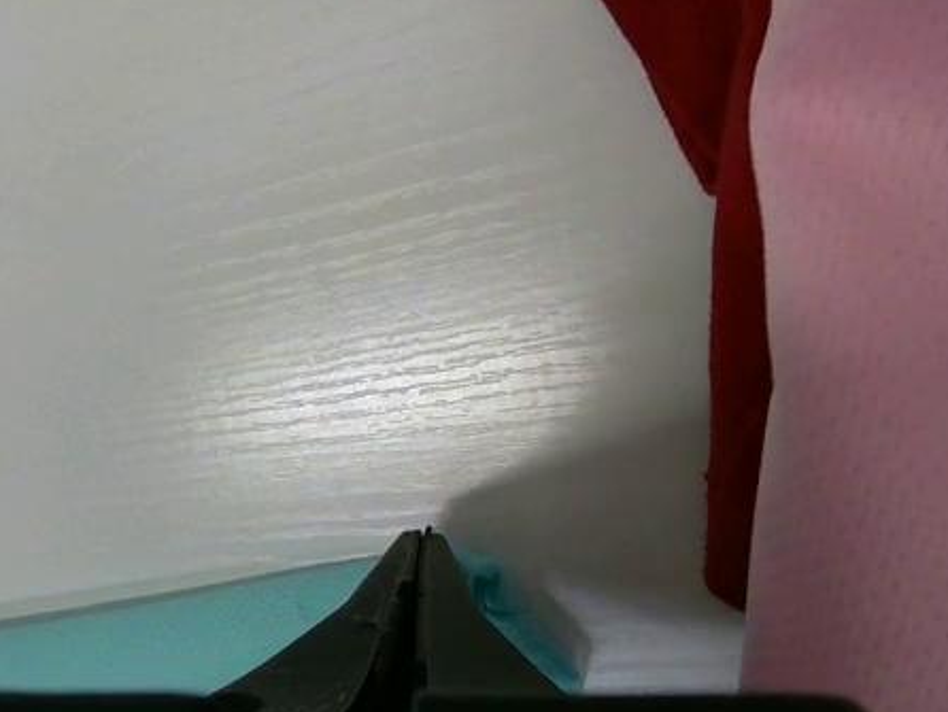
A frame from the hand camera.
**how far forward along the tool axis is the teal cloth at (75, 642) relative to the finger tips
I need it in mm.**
about 8 mm

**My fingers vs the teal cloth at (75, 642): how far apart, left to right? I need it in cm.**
left: 8.3 cm

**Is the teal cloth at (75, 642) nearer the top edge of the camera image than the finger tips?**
no

